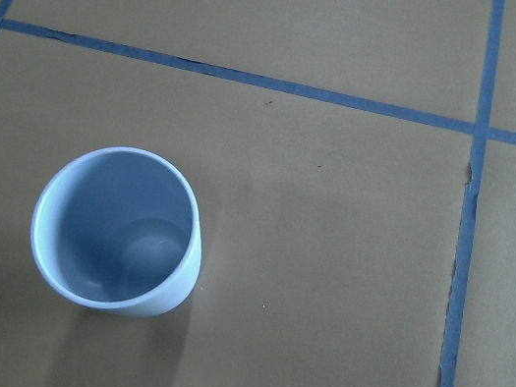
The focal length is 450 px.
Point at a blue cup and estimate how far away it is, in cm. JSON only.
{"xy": [116, 230], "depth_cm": 30.1}
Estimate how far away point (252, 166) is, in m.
0.335
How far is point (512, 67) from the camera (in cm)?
35.5
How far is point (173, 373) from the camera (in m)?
0.292
